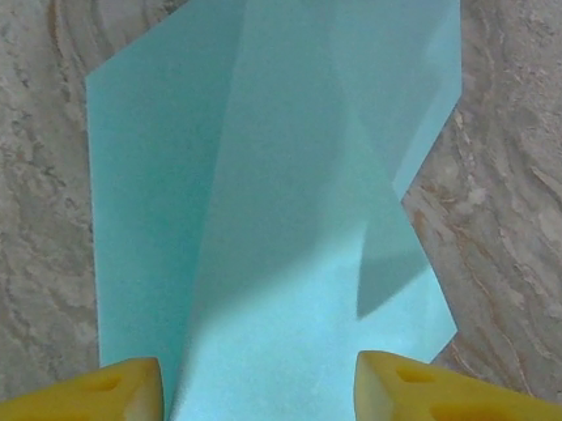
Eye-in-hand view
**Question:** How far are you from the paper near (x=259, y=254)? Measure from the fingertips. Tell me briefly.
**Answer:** That's about 0.023 metres.

